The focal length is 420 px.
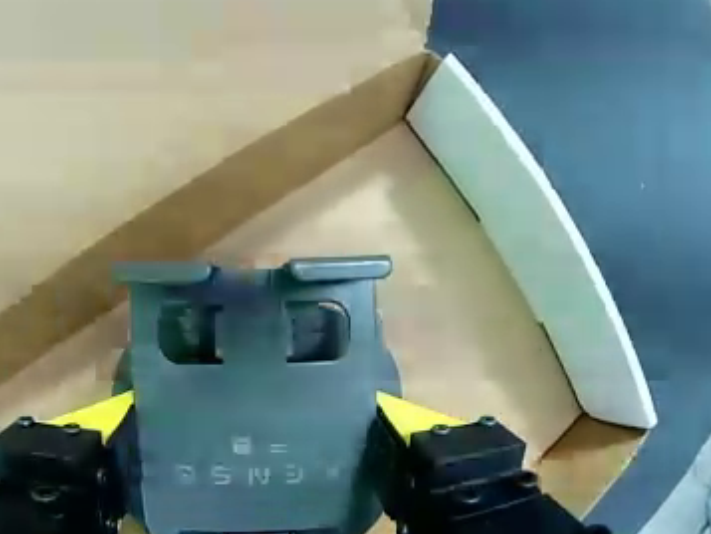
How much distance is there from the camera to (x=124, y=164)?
78 mm

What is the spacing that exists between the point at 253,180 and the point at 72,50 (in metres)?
0.057

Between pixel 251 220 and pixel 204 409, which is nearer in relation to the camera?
pixel 204 409

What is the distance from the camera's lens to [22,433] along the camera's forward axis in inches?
2.34

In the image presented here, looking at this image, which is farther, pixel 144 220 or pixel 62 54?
pixel 144 220

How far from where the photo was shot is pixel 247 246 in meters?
0.124

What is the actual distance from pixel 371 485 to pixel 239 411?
0.039 m

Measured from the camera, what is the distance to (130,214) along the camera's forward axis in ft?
0.275

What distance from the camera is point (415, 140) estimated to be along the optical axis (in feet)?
0.465

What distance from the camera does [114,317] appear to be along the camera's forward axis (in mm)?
112

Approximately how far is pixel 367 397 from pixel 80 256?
75 millimetres

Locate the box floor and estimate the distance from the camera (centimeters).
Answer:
(457, 252), 14.0 centimeters

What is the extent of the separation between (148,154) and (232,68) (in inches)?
1.06

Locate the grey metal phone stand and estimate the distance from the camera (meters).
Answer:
(255, 435), 0.089 meters

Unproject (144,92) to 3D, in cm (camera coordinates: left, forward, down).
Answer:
(4.3, 7.5, -3.7)

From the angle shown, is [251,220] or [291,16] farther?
[251,220]

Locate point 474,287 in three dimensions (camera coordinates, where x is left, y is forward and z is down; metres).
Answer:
(-0.041, 0.141, 0.007)

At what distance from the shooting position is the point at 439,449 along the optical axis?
0.075m

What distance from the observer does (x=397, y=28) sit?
10.0cm
